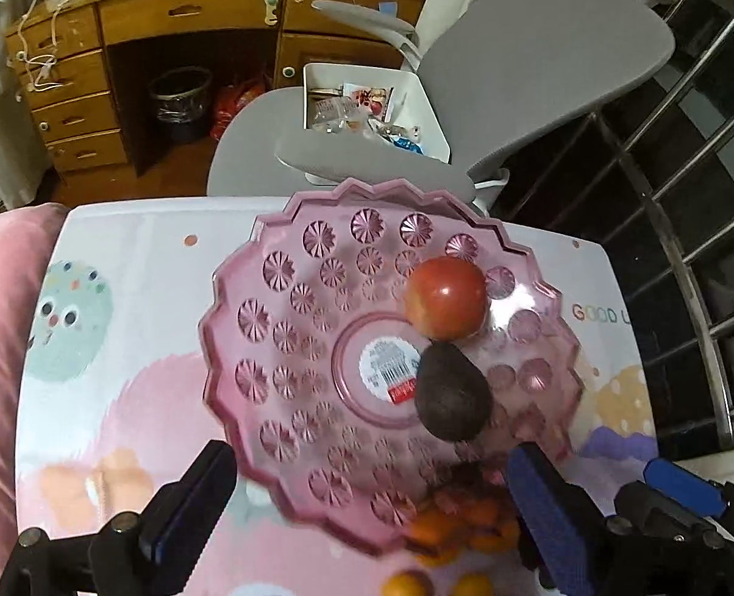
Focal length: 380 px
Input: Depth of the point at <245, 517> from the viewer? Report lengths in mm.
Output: The depth is 226 millimetres.
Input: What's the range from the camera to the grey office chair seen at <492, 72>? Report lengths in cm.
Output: 51.1 centimetres or so.
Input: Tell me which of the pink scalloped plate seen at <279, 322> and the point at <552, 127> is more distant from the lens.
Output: The point at <552, 127> is more distant.
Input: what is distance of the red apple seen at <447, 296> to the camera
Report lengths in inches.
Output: Roughly 10.2 inches from the viewpoint.
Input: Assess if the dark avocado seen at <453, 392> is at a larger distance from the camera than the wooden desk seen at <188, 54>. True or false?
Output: False
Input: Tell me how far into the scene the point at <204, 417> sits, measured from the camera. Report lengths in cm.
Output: It's roughly 25.4 centimetres from the lens.
